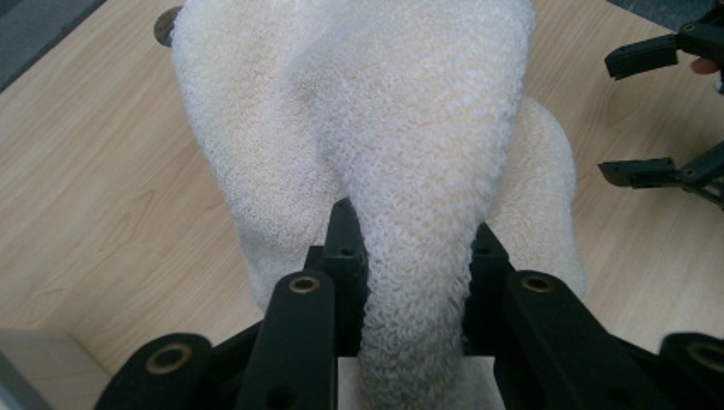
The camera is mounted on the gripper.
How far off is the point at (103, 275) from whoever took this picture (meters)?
0.290 meters, roughly.
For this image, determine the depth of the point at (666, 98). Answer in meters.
About 0.315 meters from the camera.
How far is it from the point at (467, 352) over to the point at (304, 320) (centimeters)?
Around 3.9 centimeters, point to point.
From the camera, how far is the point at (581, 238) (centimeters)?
About 28.4 centimeters from the camera.
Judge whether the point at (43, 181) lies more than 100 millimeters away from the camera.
Yes
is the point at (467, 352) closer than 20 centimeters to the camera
Yes
